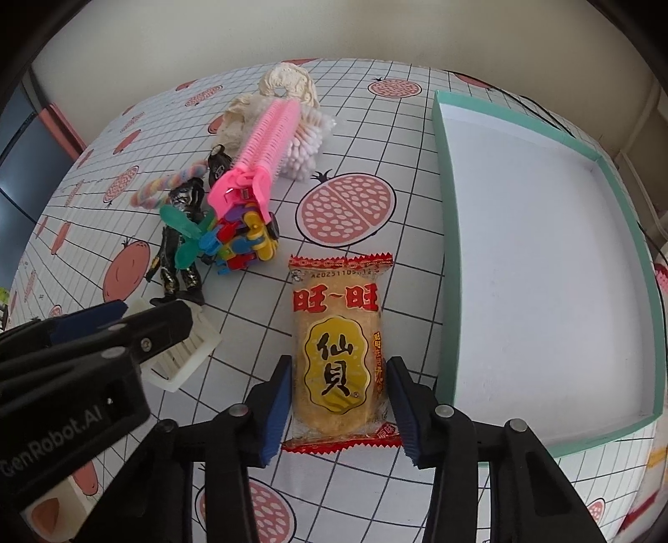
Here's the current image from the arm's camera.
1. Work out how far point (x=335, y=150) is from the camera's viewpoint. No need to be exact.
19 cm.
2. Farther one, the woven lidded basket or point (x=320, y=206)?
There isn't a woven lidded basket in this view.
3. Find the snack packet. Give the pixel, then the depth in centimeters.
(x=338, y=347), 10 cm
